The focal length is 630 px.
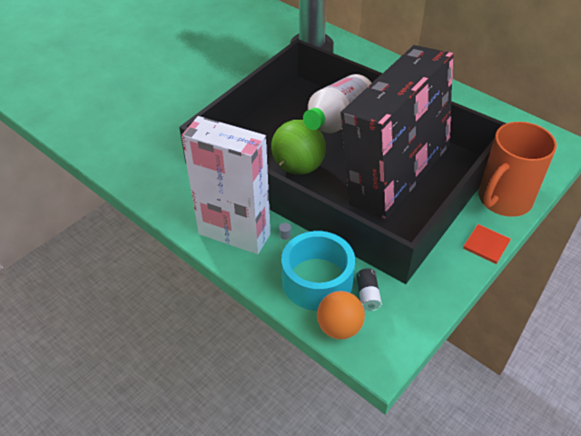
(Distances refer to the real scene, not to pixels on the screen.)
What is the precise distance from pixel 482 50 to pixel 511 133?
33.8 centimetres

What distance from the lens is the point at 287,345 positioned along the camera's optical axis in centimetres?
179.6

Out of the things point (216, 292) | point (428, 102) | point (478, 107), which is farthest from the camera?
point (216, 292)

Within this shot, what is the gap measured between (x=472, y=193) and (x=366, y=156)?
7.79 inches

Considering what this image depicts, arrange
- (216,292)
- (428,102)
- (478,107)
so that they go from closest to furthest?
(428,102), (478,107), (216,292)

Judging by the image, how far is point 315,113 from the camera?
900 millimetres

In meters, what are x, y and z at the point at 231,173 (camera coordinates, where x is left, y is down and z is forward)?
(0.072, -0.054, 0.772)

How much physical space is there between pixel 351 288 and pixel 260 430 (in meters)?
0.934

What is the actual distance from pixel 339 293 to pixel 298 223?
0.174 meters

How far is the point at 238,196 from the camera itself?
0.798 m

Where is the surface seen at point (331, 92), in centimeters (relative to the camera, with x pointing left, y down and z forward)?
(-6.1, -18.5, 92.2)

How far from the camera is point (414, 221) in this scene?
2.978 feet

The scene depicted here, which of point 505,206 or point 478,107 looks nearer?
point 505,206

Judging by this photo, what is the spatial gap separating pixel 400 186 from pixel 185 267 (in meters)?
1.211

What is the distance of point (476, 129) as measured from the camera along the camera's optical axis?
3.201 ft

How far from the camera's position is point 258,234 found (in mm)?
846

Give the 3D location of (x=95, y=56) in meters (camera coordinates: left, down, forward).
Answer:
(0.371, -0.307, 1.198)

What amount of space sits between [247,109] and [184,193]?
0.663 feet

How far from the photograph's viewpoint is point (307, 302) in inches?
31.48

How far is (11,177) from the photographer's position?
1831 mm

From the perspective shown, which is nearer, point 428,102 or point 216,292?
point 428,102

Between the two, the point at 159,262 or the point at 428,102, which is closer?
the point at 428,102

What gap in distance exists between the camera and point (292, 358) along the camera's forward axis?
1.769m
